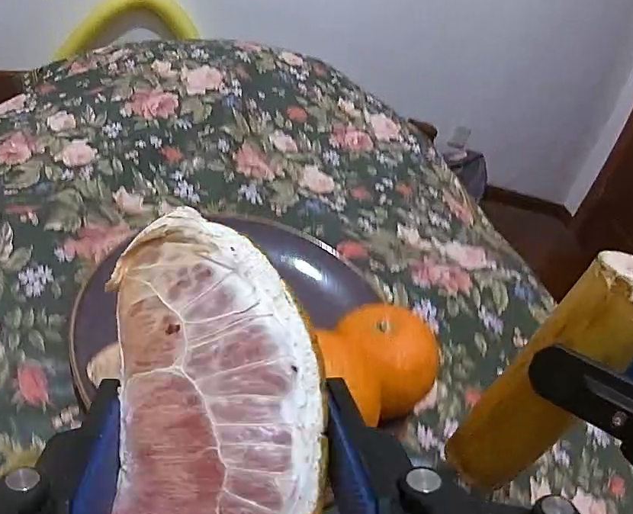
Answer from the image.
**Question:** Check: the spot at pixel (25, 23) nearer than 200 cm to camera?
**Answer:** Yep.

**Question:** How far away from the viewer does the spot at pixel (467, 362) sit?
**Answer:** Approximately 31.1 cm.

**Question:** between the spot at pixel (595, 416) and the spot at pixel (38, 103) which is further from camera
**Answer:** The spot at pixel (38, 103).

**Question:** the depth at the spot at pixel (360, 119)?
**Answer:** Approximately 64.0 cm.

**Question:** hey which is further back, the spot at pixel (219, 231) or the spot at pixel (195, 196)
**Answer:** The spot at pixel (195, 196).

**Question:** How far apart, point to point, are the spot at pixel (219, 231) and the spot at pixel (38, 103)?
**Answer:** Approximately 52.0 cm.

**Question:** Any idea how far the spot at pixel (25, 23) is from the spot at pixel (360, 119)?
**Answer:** Approximately 116.5 cm.

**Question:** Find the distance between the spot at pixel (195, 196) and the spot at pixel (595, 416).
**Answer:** Approximately 36.7 cm.

